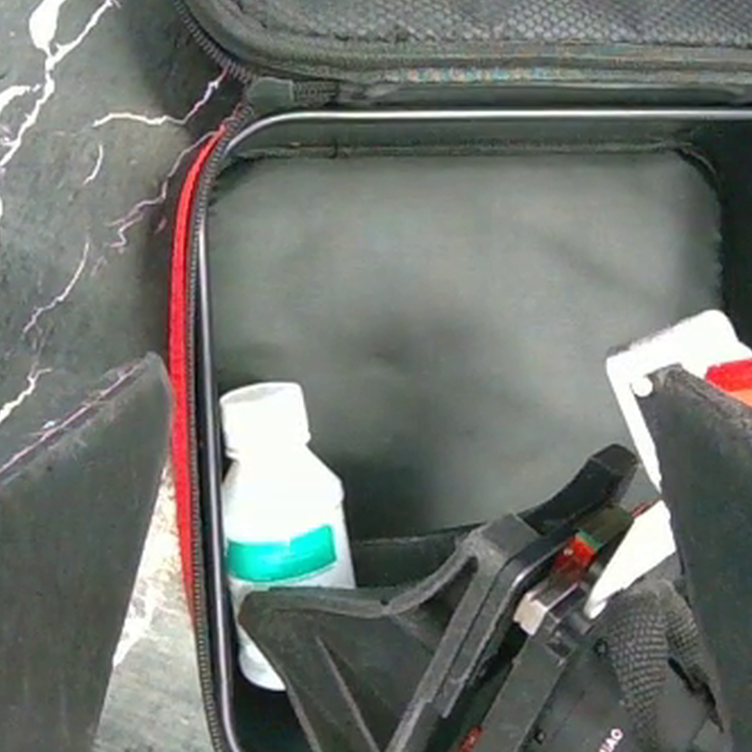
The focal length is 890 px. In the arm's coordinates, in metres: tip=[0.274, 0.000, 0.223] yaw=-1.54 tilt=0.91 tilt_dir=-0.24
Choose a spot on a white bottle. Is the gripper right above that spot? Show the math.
White bottle: pixel (286, 537)
Spot straight below the gripper: (247, 314)
Gap right in the picture ≈ 0.007 m
Gap up in the picture ≈ -0.073 m
Picture right, in the arm's axes = (cos(yaw), sin(yaw)) = (cos(-1.54), sin(-1.54)) = (0.031, -1.000)
Picture up, in the arm's axes = (-sin(yaw), cos(yaw)) = (1.000, 0.031)
Move = gap right × picture right + gap up × picture up = 0.007 × (0.031, -1.000) + (-0.073) × (1.000, 0.031) = (-0.073, -0.009) m
New position = tip + move = (0.274, 0.000) + (-0.073, -0.009) = (0.201, -0.009) m
Length of the move = √((-0.073)² + (-0.009)²) = 0.074 m
Lined up (within 0.02 m)? 0.074 ≥ 0.02, so no
